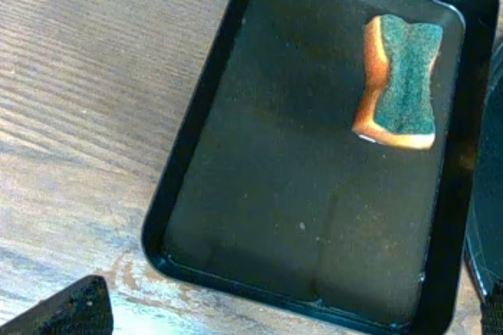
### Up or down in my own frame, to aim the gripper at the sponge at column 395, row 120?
Down.

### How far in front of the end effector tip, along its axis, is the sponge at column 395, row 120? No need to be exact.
0.22 metres.

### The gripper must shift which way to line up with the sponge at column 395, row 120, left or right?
Right.

